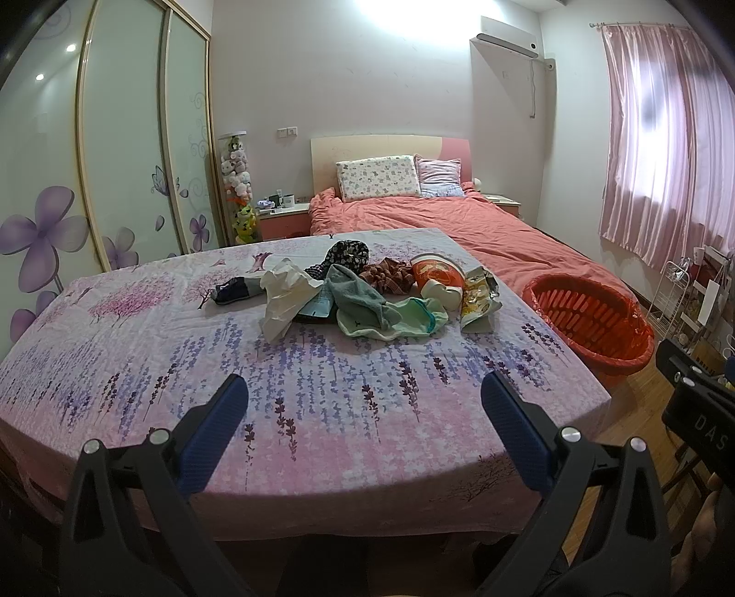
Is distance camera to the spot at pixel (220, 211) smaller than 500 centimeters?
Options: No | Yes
Yes

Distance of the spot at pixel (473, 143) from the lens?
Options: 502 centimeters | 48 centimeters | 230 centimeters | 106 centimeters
230 centimeters

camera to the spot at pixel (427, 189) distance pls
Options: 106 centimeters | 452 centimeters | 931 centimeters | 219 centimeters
219 centimeters

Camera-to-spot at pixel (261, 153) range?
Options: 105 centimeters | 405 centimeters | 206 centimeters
206 centimeters

